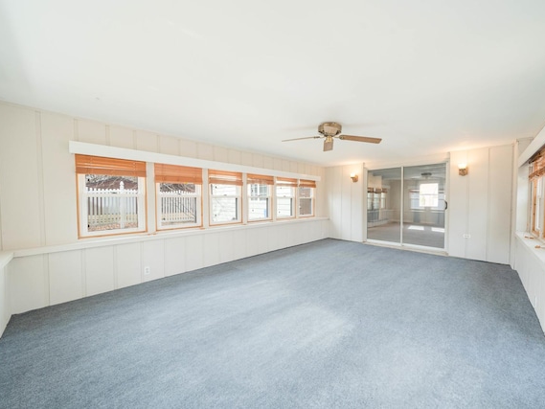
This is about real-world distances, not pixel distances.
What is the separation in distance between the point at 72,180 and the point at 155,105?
5.26ft

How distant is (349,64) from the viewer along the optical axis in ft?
5.99

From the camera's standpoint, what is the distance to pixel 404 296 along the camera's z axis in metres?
3.02

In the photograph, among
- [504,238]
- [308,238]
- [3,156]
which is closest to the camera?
[3,156]

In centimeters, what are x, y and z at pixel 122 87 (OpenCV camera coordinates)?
(-153, -119, 233)

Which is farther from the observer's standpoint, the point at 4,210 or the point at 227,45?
the point at 4,210

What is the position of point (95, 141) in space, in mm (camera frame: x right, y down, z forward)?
(-2526, -905, 3283)

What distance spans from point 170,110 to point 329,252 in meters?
4.50

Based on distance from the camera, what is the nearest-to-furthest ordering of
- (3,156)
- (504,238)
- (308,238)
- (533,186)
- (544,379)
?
(544,379) → (3,156) → (533,186) → (504,238) → (308,238)

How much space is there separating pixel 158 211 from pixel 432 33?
4.14 m

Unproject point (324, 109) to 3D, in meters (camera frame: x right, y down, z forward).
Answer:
(0.65, -1.18, 2.74)

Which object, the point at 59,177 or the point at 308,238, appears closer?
the point at 59,177

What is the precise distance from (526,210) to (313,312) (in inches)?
171

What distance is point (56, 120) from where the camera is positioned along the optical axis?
9.88 feet

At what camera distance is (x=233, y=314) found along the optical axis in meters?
2.63

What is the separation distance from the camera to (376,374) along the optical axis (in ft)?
5.51

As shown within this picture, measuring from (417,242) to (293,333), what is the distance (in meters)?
5.74

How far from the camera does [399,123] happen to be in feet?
10.4

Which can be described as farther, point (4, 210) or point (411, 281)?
point (411, 281)

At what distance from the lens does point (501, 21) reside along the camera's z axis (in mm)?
1345

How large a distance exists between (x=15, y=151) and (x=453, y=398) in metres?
4.88

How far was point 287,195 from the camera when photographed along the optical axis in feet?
21.1

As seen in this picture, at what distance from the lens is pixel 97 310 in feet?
9.13
